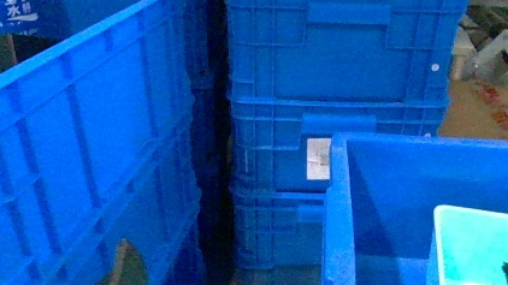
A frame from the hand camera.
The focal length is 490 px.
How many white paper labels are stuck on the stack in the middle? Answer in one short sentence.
There is one white paper label.
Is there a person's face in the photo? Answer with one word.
No
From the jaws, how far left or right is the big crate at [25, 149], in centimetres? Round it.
19 centimetres left
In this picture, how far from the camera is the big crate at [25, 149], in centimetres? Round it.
33 centimetres
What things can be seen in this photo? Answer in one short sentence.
There are several blue plastic crates, a white paper label and part of a pale turquoise object with a white rim.
